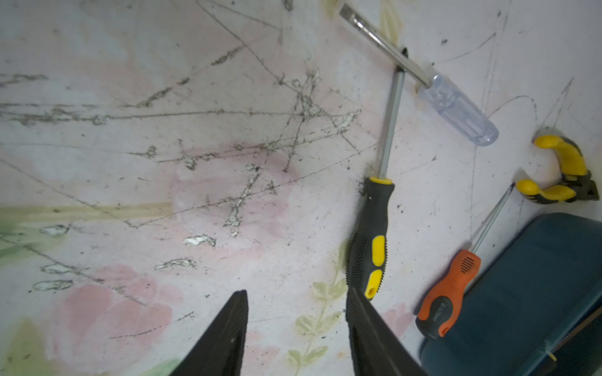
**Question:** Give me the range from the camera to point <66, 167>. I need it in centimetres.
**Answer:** The camera is 9.7 cm from point <66, 167>.

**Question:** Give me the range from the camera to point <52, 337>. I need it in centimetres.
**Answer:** The camera is 11.7 cm from point <52, 337>.

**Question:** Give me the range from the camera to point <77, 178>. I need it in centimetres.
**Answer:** The camera is 10.0 cm from point <77, 178>.

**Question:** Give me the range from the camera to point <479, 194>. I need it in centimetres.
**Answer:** The camera is 18.7 cm from point <479, 194>.

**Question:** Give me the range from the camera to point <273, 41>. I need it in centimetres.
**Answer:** The camera is 10.7 cm from point <273, 41>.

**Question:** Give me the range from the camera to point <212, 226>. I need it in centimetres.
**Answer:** The camera is 12.5 cm from point <212, 226>.

